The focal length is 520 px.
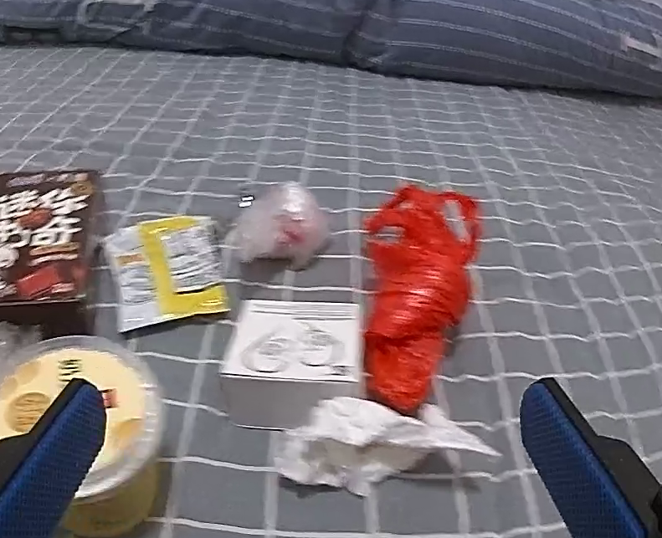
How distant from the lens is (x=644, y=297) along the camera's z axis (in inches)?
15.94

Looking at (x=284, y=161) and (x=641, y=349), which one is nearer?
(x=641, y=349)

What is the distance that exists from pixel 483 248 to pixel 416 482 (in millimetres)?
243

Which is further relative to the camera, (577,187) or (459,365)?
(577,187)

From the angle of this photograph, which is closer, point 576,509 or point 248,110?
point 576,509

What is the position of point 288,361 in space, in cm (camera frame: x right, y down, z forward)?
(-2.2, 4.9, 27.0)

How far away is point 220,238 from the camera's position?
1.340 feet

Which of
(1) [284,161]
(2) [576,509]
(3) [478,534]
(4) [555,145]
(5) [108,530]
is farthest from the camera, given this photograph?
(4) [555,145]

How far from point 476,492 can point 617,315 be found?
22.1cm

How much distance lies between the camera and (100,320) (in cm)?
32.9

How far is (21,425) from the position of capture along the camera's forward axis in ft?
0.604

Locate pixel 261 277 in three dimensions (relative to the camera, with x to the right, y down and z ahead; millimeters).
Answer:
(-51, 6, 378)

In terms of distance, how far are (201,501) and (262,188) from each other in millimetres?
310

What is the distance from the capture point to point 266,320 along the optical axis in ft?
0.974

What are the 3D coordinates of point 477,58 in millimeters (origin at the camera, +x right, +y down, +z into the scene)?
(248, -350, 794)

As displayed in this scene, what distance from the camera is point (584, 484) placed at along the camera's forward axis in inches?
3.21

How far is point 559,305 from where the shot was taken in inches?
15.41

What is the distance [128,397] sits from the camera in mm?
208

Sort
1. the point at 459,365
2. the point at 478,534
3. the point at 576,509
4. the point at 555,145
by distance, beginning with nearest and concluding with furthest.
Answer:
the point at 576,509 < the point at 478,534 < the point at 459,365 < the point at 555,145

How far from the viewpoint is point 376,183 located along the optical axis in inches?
20.19

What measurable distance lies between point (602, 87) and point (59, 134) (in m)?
0.936

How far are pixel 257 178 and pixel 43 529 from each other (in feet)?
1.450

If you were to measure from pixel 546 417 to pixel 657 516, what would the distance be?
0.126 ft
